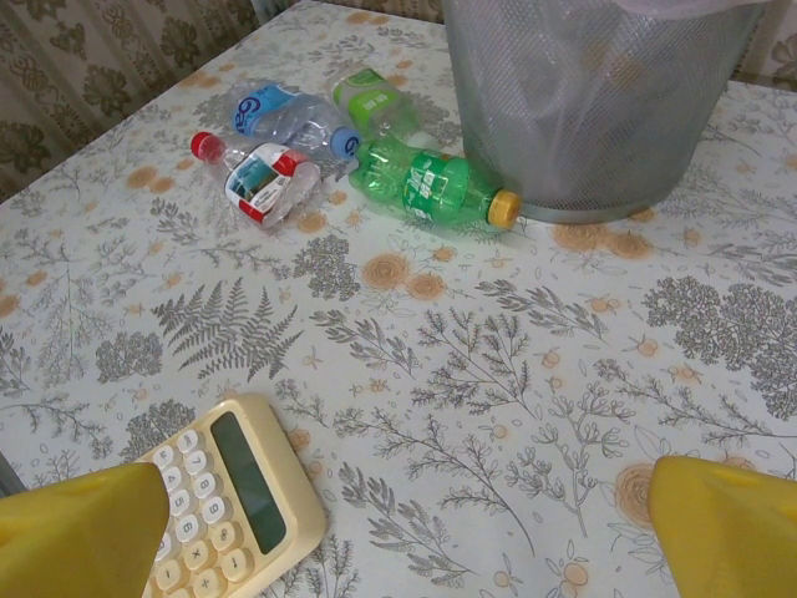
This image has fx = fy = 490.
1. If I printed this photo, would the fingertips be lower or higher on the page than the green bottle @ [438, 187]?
lower
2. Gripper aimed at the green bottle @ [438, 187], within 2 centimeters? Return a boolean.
false
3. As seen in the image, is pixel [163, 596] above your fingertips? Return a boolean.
false
